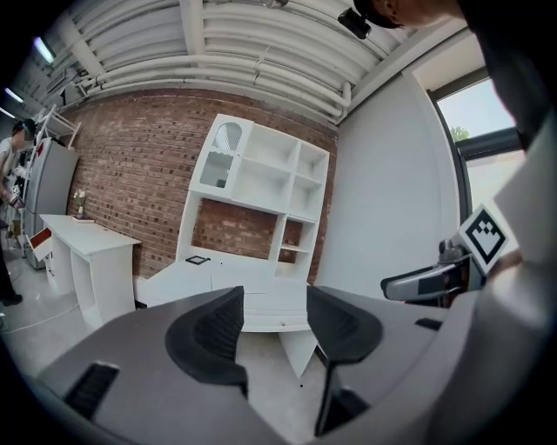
Which sits further from the lens, the desk near (188, 276) or the surface at (213, 148)?
=> the surface at (213, 148)
How far is the desk near (188, 276) located from the surface at (277, 222) in metres?
=> 0.790 m
what's the real distance the surface at (303, 151) to the surface at (177, 164)
Answer in metres.
=> 1.197 m
How far off is the surface at (312, 184) from whoever took this picture in metres?
=> 1.141 m
Which one's further back, the surface at (303, 151) or the surface at (392, 245)?
=> the surface at (303, 151)
From the camera, how far is the surface at (277, 222) in metres?
=> 1.159 m
Estimate how far from the lens the surface at (177, 164) is. Answer in metres.
=> 1.022 m
Compute the depth of the surface at (254, 141) in camera coordinates. Answer in metres.
=> 1.087 m
